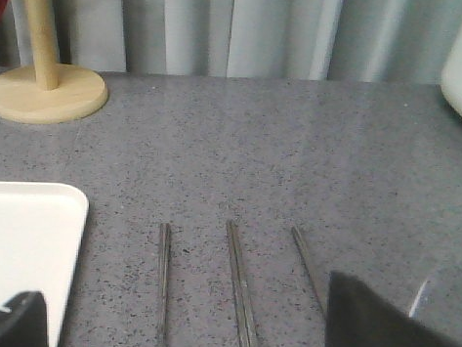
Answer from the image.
**Looking at this image, which object is farther from the gripper's fingertips: the spoon seen at column 317, row 290 or the chopsticks seen at column 247, row 324?**
spoon

**In this image, would the spoon seen at column 317, row 290 be right or left of the fork seen at column 160, row 343?**
right

**Given the spoon seen at column 317, row 290, is the fork seen at column 160, row 343 down or up from it in the picture?**
down

